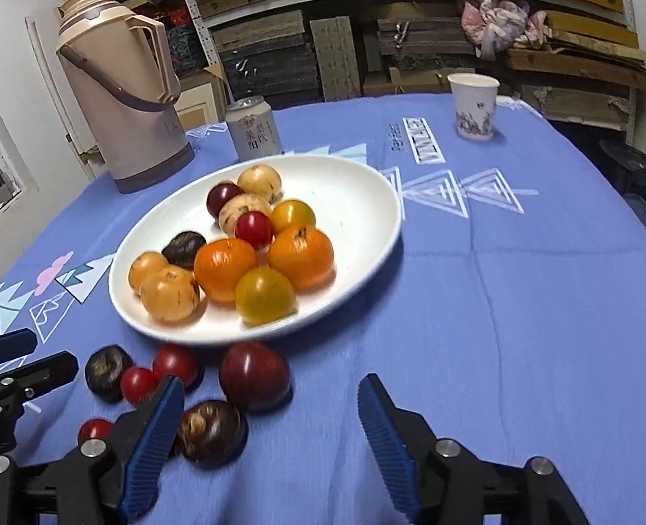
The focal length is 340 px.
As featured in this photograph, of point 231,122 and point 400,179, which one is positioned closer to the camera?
point 400,179

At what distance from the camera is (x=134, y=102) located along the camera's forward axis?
418 mm

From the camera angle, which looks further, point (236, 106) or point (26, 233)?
point (26, 233)

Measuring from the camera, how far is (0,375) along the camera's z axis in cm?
10.3

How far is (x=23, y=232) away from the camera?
1.028 metres

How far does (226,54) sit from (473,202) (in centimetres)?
137.6

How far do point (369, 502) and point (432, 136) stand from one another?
0.448m

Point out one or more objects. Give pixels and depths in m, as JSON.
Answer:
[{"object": "dark red plum", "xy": [254, 376], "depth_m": 0.169}]

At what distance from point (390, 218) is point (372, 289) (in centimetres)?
5.6

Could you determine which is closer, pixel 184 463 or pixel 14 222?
pixel 184 463

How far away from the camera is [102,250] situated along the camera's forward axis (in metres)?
0.373

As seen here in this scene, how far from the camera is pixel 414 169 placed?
380 mm

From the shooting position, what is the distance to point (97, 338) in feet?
0.823

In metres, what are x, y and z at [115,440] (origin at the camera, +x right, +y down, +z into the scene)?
(-0.052, 0.046, 0.068)

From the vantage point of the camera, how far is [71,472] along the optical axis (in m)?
0.050

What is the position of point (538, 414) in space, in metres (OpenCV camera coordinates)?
(0.125, 0.079, 0.150)

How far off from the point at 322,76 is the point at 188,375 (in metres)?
1.403

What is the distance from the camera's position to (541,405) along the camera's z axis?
15.4 cm
